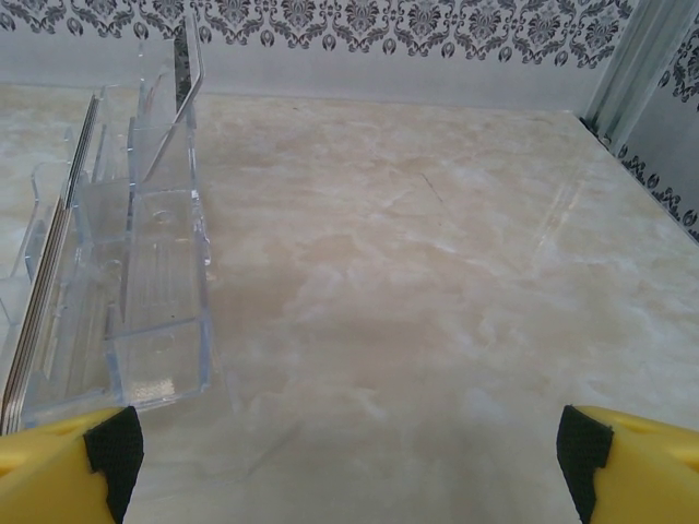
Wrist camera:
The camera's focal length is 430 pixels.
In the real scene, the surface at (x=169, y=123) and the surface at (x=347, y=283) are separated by 12.2 cm, point to point.
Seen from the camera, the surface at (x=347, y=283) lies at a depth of 24.4 cm.
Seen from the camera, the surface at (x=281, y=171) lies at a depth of 32.1 cm.
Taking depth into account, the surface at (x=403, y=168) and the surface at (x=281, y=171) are 9.5 cm apart.
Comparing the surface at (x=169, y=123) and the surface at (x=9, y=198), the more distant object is the surface at (x=9, y=198).
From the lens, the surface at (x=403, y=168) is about 33.7 cm away.
